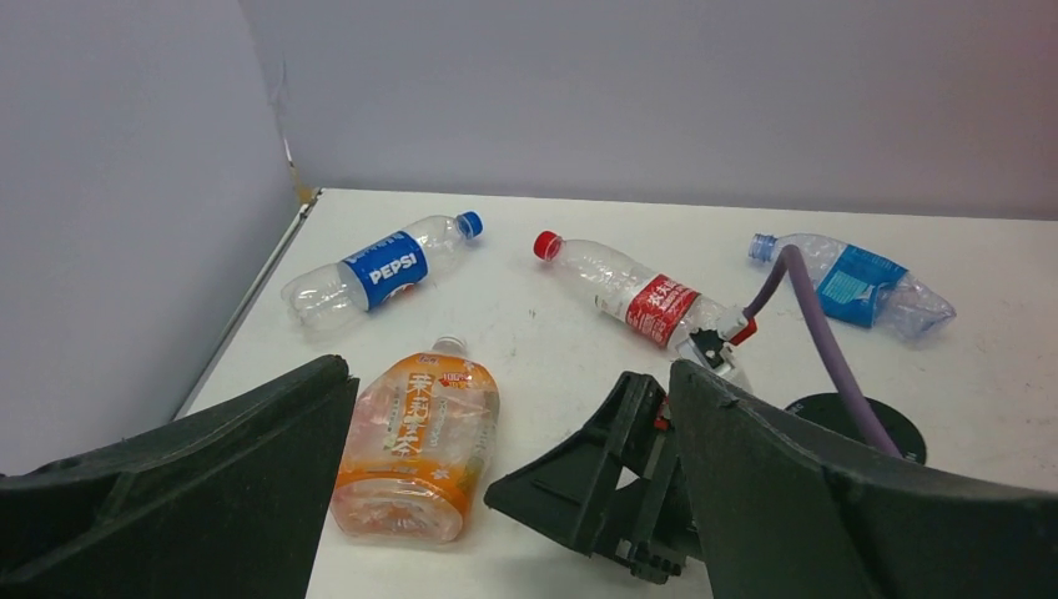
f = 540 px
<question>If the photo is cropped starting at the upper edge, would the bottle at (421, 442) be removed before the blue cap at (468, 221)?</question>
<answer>no</answer>
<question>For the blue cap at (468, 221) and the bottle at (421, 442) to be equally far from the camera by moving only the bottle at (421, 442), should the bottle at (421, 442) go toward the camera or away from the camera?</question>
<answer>away from the camera</answer>
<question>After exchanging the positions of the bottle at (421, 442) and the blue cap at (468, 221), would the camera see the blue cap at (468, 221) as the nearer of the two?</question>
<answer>yes</answer>
